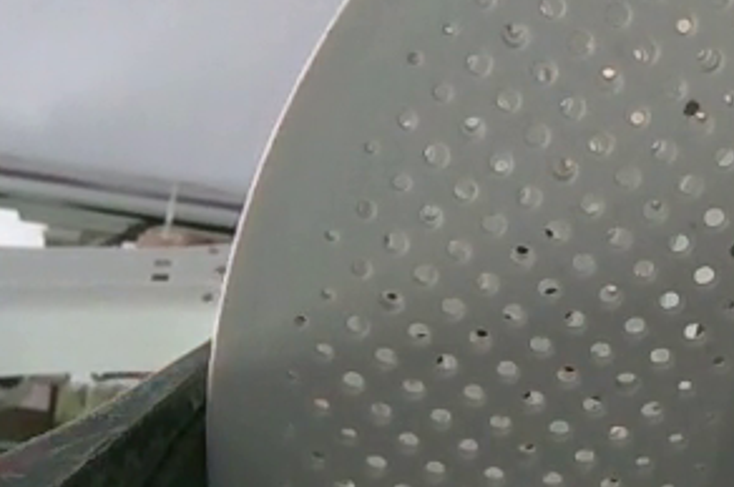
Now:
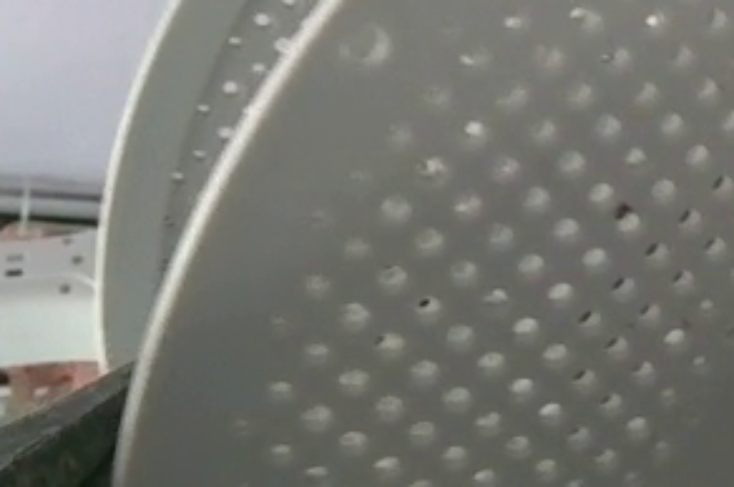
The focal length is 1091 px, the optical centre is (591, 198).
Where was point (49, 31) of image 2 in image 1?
[212, 39]
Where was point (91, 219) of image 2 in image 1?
[230, 228]
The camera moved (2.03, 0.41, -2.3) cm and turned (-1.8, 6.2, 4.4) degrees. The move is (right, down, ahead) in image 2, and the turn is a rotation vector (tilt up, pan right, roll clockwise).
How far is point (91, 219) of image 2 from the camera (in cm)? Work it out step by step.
Same point in image 1: (230, 228)
Lens distortion: small
Without the rotation = (230, 228) rotated by (1.8, -6.2, -4.4) degrees = (96, 228)
Parallax in y = 228 - 219 = 9 px, too small to triangulate
Estimated depth ~ 85.1 cm
